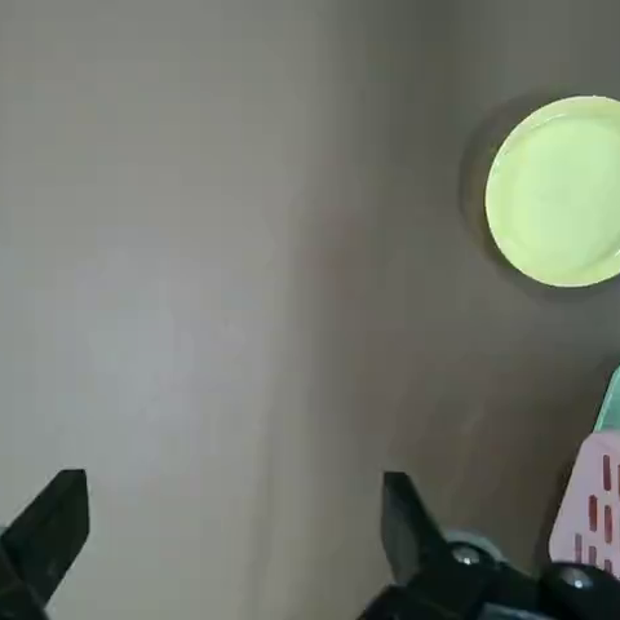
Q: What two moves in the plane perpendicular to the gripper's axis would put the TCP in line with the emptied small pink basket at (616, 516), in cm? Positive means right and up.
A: [31.6, -16.1]
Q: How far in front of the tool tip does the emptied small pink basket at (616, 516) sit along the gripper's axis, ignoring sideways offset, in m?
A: 0.272
